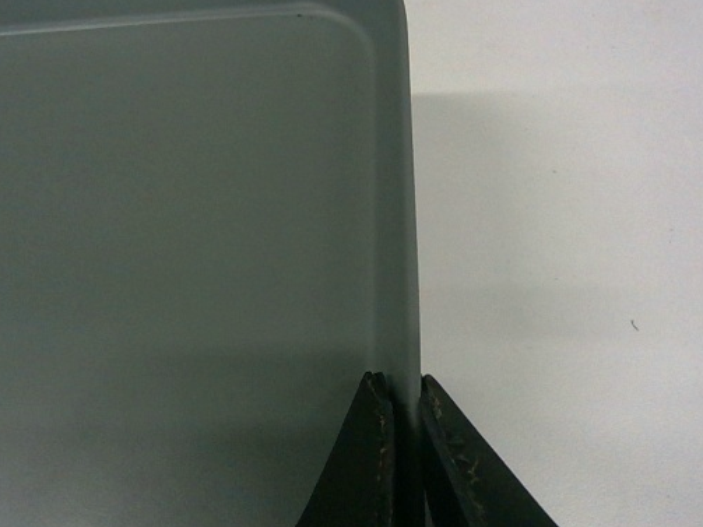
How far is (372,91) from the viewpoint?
0.143 metres

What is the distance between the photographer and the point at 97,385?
0.112m

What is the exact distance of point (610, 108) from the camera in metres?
0.240

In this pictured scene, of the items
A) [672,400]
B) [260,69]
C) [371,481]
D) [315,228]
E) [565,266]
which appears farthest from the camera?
[565,266]

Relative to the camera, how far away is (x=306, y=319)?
117mm

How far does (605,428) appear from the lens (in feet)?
0.563

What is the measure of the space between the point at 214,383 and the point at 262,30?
0.332 ft

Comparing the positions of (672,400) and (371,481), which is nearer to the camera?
(371,481)

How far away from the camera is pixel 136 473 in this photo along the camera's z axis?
4.11 inches

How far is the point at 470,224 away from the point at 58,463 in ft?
0.515

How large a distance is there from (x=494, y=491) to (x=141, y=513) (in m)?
0.067

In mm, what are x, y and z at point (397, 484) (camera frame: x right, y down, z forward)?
(7, 36, 91)

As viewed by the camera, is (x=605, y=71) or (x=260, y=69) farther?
(x=605, y=71)

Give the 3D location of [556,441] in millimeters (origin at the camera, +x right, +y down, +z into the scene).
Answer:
(63, 54, 171)

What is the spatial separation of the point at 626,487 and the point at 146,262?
148 millimetres

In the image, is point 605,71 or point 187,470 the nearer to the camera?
point 187,470

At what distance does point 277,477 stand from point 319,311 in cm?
3.4

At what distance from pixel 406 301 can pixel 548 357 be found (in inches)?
3.97

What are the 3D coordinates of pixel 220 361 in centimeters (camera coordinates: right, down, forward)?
(-2.7, 2.0, 11.3)

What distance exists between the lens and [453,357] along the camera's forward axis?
0.186 meters

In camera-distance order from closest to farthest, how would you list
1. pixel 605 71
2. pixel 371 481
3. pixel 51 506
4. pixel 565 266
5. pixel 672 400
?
1. pixel 371 481
2. pixel 51 506
3. pixel 672 400
4. pixel 565 266
5. pixel 605 71

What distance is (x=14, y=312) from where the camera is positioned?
0.122 meters

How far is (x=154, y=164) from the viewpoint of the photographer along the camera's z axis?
0.139 metres
